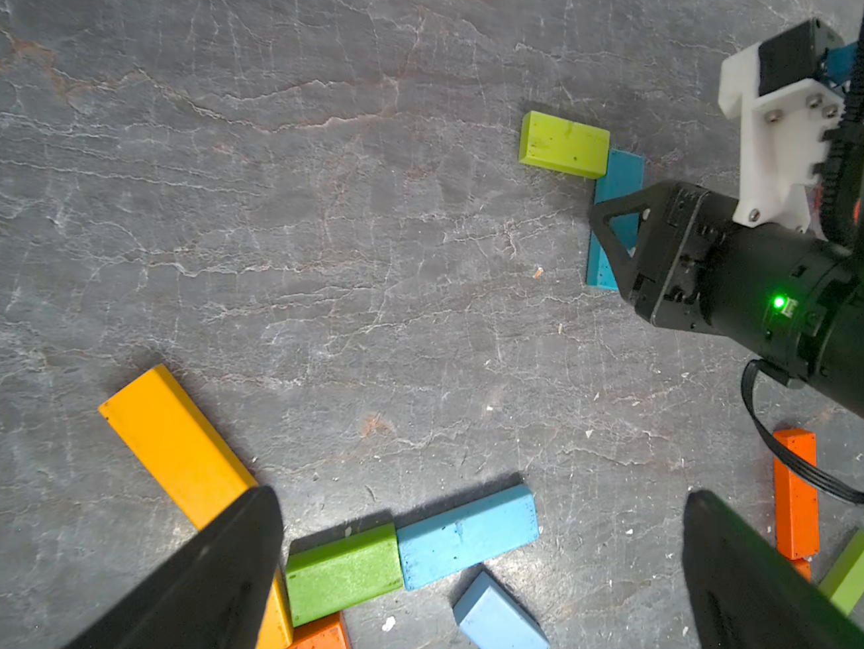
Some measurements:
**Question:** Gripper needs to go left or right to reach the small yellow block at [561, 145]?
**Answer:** Looks like right.

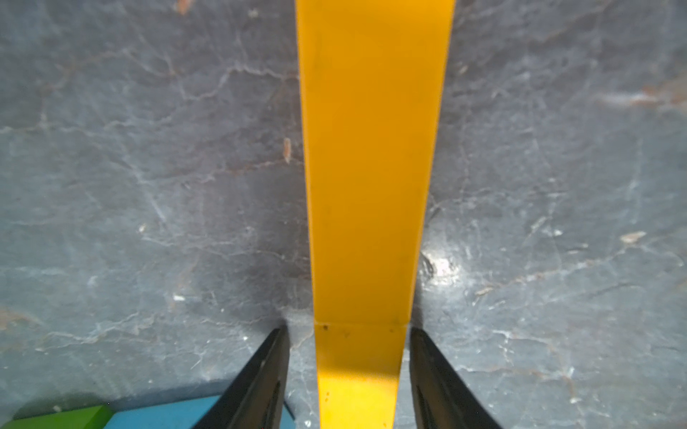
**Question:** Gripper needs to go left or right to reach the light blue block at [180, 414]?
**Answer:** Looks like left.

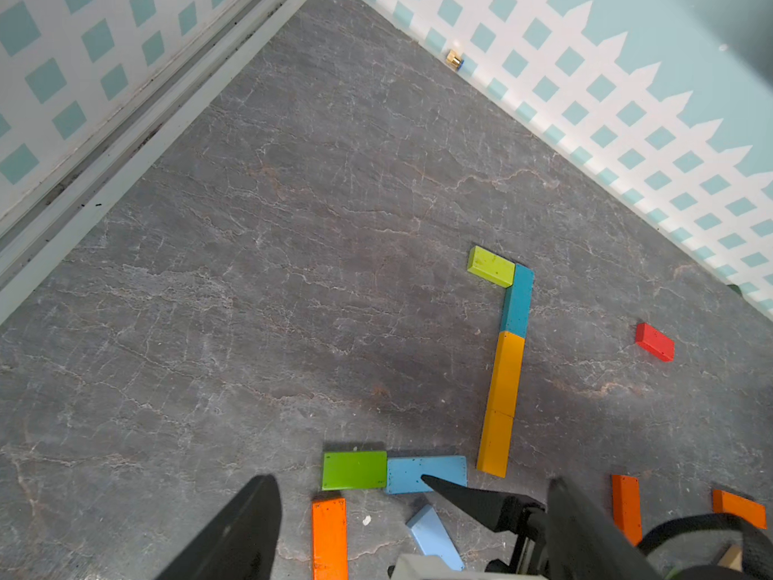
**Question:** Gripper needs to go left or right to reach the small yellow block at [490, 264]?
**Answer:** Looks like right.

